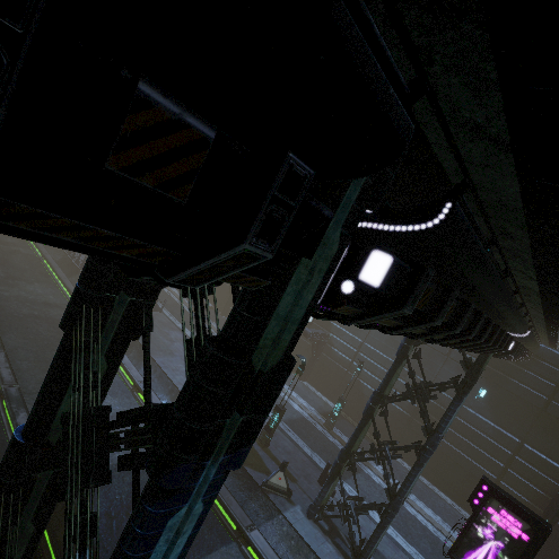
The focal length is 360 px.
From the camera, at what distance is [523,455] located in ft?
76.2

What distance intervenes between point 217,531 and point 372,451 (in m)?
7.15

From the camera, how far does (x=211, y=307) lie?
40.9 meters

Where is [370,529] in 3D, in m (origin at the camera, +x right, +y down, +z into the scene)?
(4.43, 12.16, 17.91)

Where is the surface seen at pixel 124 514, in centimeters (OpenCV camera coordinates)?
(-582, 881, 1336)

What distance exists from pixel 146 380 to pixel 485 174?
4.63 metres

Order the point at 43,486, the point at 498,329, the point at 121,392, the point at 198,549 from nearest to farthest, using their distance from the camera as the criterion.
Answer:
the point at 43,486
the point at 498,329
the point at 198,549
the point at 121,392

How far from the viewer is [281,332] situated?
3.39m

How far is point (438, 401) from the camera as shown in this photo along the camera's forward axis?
26.5 m

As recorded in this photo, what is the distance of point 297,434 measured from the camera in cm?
2316

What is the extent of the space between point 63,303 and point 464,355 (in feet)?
87.7

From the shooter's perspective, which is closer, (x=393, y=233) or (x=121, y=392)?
(x=393, y=233)

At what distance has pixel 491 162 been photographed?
3076 mm

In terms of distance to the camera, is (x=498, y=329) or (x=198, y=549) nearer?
(x=498, y=329)

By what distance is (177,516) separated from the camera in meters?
3.45

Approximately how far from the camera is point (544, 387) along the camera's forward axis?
917 inches

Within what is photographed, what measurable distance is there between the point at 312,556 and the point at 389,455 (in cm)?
511

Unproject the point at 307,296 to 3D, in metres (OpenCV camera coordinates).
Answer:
(0.26, 0.16, 3.39)

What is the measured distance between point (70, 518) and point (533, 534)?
50.4 feet

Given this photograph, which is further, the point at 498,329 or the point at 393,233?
the point at 498,329

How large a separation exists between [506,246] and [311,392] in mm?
27552

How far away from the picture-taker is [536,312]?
36.2 ft

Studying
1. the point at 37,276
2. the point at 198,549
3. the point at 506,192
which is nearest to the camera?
the point at 506,192
